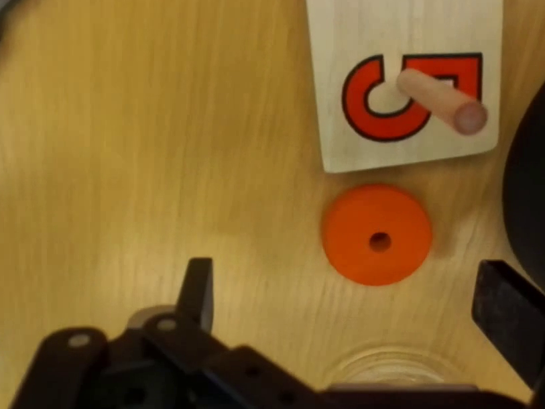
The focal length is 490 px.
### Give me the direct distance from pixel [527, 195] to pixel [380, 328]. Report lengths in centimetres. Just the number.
7.2

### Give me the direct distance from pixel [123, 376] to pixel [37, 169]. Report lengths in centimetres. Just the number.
9.0

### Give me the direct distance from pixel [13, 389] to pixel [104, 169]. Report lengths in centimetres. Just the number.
10.9

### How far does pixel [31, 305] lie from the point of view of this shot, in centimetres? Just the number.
18.6

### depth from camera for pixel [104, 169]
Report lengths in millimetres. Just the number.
166

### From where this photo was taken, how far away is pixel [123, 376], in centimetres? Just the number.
10.8

